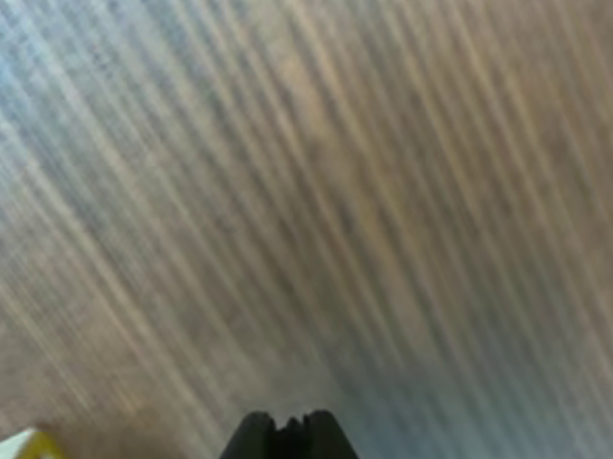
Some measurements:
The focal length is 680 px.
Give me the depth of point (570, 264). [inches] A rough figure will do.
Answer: 4
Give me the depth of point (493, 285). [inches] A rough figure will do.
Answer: 4
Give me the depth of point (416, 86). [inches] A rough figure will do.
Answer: 4
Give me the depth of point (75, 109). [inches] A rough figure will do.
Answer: 4
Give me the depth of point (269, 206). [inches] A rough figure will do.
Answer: 4
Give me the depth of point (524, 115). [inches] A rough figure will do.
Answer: 4
